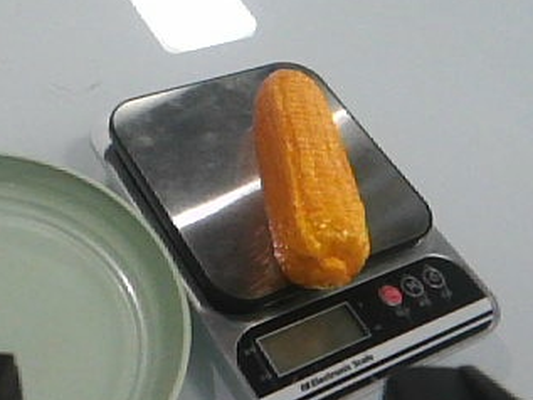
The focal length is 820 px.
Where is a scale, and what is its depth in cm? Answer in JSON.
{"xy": [305, 352], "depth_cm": 38.3}
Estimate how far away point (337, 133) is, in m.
0.413
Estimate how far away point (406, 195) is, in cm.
44.0
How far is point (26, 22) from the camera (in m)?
0.533
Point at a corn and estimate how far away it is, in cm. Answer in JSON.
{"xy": [316, 215], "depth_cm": 36.7}
